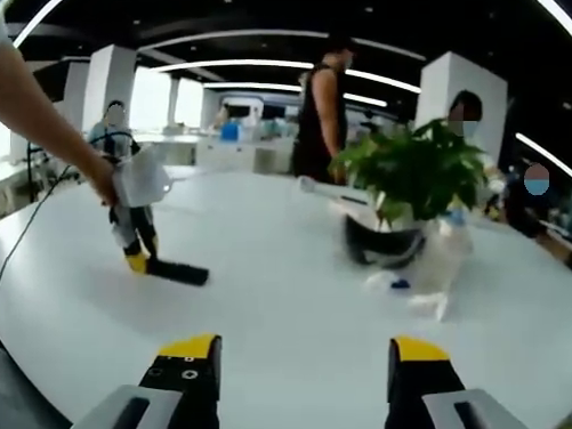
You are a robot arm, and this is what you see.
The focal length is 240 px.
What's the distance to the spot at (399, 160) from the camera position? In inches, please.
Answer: about 17.5 in
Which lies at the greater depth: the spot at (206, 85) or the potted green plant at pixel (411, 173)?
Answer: the spot at (206, 85)
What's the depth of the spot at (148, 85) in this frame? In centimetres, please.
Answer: about 391.8 cm
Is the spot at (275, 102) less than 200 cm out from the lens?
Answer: no
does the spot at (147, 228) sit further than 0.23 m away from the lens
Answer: yes
